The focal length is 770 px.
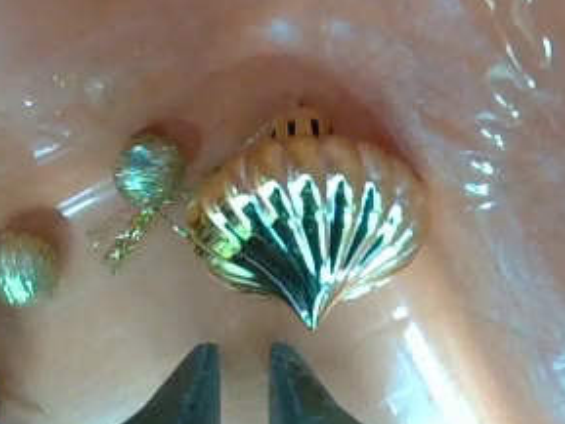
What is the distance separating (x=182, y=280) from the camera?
0.151 m

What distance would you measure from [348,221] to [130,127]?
0.043 metres

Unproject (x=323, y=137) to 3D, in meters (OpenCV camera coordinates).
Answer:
(0.007, -0.012, 0.132)

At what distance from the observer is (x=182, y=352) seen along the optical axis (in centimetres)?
15.3

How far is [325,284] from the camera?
130 millimetres

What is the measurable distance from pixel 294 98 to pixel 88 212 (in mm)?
45

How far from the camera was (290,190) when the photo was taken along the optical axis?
0.415 feet

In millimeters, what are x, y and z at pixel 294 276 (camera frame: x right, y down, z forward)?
(2, 11, 130)

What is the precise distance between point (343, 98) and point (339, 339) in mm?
47

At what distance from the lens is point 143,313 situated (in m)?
0.152

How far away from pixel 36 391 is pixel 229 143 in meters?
0.066

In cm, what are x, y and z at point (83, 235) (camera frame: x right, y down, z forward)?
(-3.9, 0.5, 14.8)

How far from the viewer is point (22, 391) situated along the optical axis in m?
0.154

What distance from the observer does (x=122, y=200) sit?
0.146 meters

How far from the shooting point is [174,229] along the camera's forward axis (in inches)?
5.85

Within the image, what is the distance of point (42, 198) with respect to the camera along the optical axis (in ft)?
0.477

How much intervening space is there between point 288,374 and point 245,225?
0.085 feet
